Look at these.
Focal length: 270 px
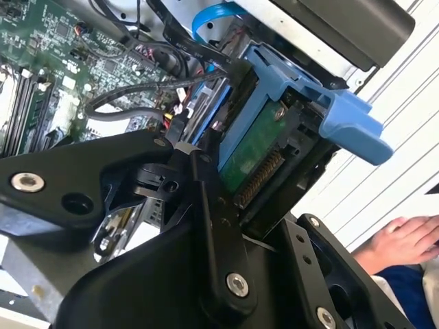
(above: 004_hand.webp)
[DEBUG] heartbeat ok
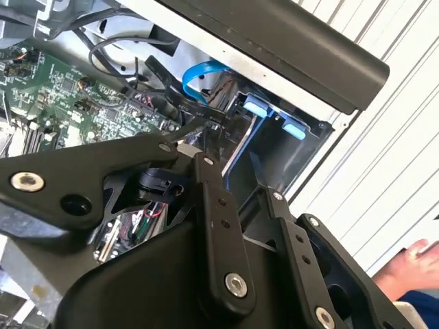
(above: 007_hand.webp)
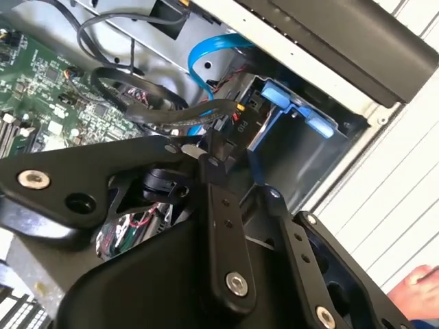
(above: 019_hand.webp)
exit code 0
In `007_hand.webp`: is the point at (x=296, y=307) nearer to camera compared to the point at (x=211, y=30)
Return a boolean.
True
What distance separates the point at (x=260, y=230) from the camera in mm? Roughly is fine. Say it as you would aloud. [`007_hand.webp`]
One hundred ten millimetres
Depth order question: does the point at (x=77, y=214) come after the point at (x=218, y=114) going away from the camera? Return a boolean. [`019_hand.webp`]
False
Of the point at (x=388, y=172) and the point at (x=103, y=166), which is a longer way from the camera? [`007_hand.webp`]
The point at (x=388, y=172)
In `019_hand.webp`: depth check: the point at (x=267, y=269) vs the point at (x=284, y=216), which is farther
The point at (x=284, y=216)
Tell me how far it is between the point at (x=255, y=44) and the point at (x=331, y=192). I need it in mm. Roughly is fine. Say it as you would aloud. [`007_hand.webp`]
Two hundred eighty-eight millimetres
